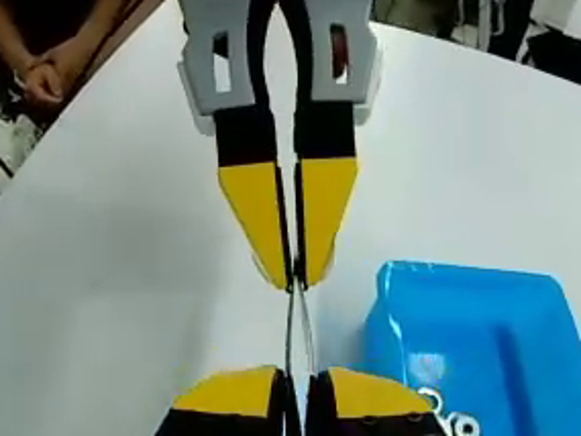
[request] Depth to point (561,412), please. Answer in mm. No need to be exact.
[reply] 189 millimeters
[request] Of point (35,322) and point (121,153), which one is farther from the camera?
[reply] point (121,153)
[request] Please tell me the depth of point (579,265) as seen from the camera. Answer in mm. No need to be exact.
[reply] 315 millimeters
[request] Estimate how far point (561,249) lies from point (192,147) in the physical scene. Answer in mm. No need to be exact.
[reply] 330 millimeters
